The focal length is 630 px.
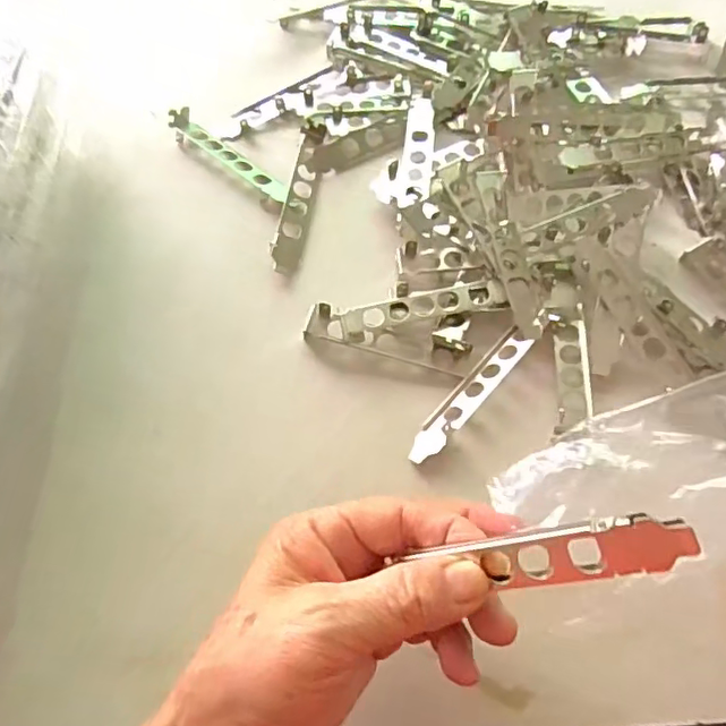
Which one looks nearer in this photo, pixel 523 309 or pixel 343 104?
pixel 523 309

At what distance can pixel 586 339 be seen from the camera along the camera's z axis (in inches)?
14.72

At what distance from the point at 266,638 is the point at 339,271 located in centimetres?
25.3

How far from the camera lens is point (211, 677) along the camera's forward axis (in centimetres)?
22.6

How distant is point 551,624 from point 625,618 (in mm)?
37

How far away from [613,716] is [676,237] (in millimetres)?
287

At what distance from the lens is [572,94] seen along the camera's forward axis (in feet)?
1.494

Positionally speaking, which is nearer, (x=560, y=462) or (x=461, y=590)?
(x=461, y=590)

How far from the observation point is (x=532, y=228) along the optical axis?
1.300 ft

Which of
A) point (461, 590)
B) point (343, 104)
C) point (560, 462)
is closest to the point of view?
point (461, 590)

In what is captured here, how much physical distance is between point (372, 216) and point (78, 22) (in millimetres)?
260

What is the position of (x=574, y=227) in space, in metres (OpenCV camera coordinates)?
(0.133, -0.085, 0.396)

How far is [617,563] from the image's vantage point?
21.1 centimetres

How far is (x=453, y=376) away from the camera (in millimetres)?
376

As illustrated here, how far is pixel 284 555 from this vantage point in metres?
0.250

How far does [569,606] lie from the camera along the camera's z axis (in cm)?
32.0

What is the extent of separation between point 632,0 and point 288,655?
539mm

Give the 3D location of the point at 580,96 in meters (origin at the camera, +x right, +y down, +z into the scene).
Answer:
(0.157, -0.192, 0.457)

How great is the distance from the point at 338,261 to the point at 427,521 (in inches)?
8.52

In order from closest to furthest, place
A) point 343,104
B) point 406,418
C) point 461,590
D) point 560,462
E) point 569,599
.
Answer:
point 461,590 → point 560,462 → point 569,599 → point 406,418 → point 343,104

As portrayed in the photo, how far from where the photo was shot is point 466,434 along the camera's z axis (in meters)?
0.362

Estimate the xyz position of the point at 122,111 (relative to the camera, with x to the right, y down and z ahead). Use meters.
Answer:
(-0.174, -0.183, 0.462)
